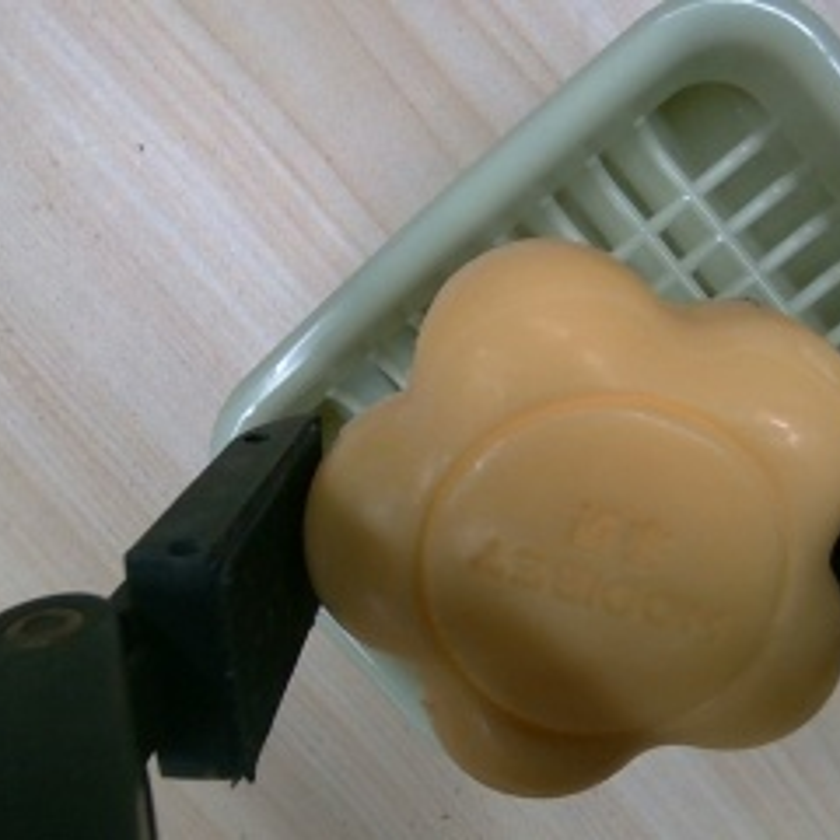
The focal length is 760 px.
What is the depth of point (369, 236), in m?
0.150
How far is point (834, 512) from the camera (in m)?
0.080
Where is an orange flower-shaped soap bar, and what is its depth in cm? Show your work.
Location: (582, 505)
Edge pixels: (504, 790), (669, 306)
Size in the image = sqrt((669 - 504)^2 + (790 - 306)^2) = 511 px
Actual size: about 5.4 cm
Distance = focal length * actual size / size in the image = 760 * 5.4 / 511 = 8.0 cm
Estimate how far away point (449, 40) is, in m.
0.142
